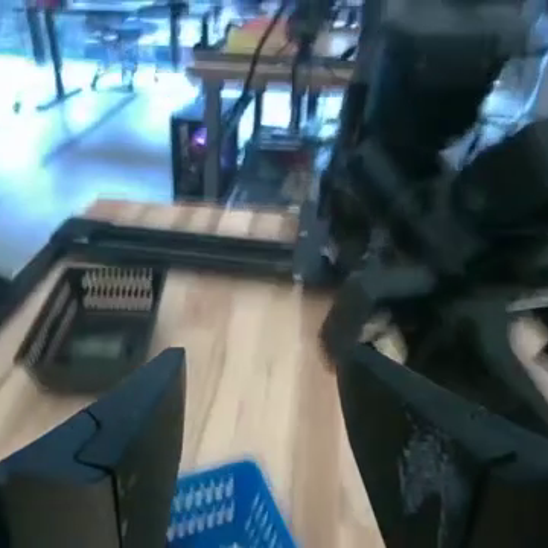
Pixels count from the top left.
delta to the blue tray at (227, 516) (gripper frame) = 0 inches to the left, 9 inches down, 7 inches forward
